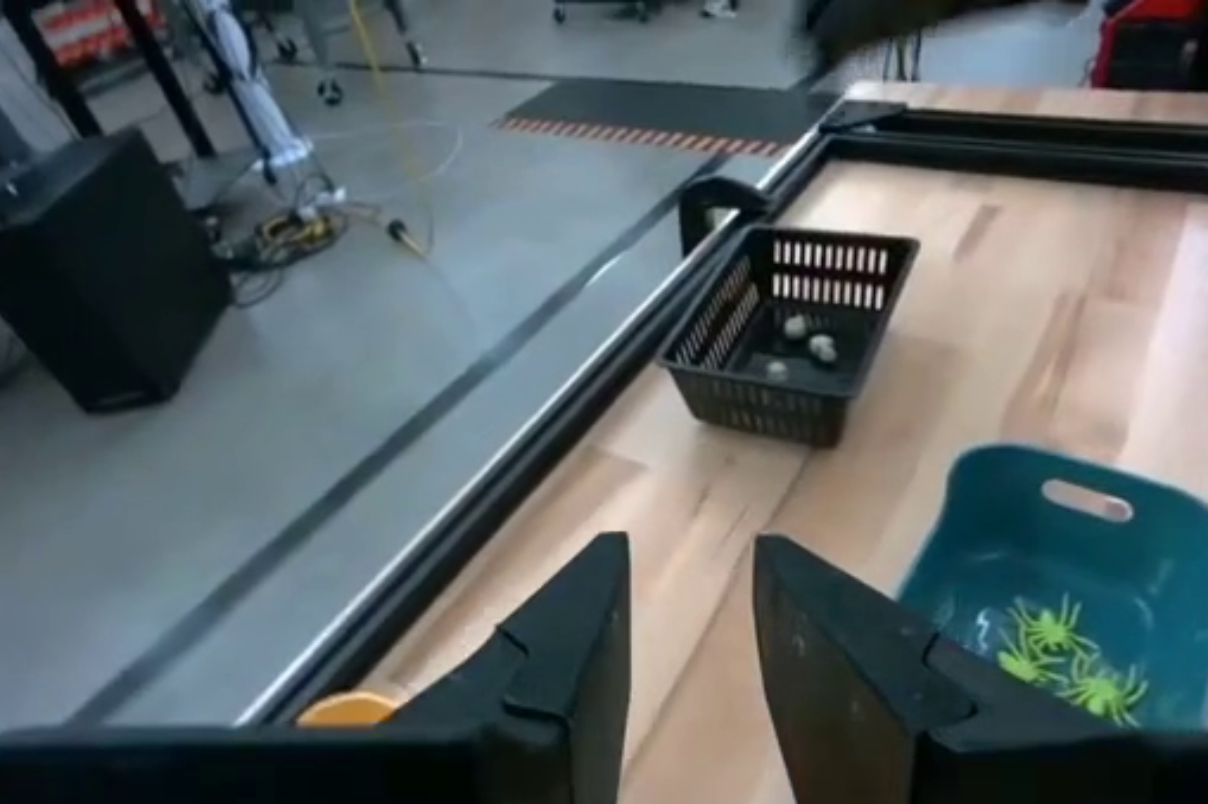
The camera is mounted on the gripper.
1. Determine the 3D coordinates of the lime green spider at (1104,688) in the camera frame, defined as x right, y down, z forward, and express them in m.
(0.186, 0.099, 0.295)
